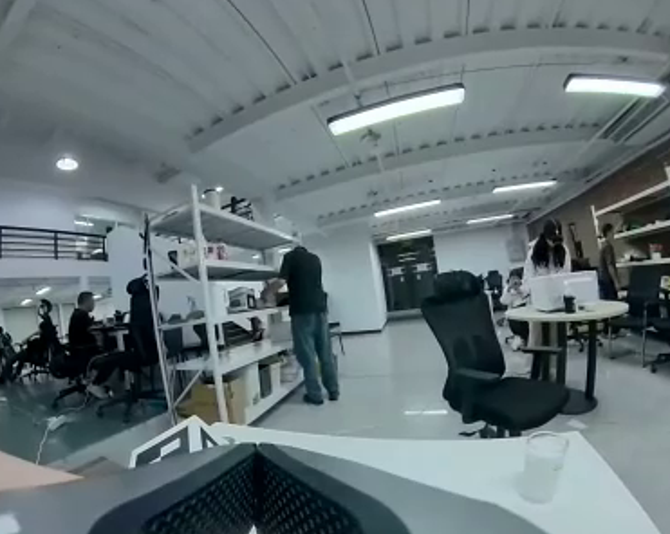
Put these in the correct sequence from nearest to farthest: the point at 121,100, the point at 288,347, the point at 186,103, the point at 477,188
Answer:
1. the point at 121,100
2. the point at 186,103
3. the point at 288,347
4. the point at 477,188

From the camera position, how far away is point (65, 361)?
190.9 cm

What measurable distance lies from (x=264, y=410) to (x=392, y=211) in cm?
400.6

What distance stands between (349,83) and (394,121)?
1140 mm

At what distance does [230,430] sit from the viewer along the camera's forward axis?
0.527 meters

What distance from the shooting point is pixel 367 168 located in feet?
12.645

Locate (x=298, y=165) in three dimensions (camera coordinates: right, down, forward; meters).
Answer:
(-0.432, -1.343, 3.560)

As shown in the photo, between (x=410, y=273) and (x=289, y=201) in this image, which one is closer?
(x=289, y=201)

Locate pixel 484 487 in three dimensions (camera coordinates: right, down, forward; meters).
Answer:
(0.222, 0.279, 0.288)

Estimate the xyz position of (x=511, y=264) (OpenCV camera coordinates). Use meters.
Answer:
(3.478, -0.155, 5.229)

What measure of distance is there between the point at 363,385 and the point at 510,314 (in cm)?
157.9

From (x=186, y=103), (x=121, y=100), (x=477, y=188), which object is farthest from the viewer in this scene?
(x=477, y=188)

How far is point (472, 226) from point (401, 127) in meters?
3.010

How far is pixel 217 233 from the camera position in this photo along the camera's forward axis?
7.827 ft

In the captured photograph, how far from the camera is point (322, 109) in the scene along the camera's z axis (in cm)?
257.3

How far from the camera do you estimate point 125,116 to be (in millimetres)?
1697

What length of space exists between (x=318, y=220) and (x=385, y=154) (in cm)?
182.1

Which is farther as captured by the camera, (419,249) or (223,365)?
(419,249)

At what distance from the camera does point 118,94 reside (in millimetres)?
1555

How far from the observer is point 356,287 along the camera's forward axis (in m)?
4.959

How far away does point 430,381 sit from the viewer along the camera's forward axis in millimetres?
2726

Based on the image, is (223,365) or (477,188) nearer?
(223,365)

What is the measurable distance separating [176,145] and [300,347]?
2248 mm
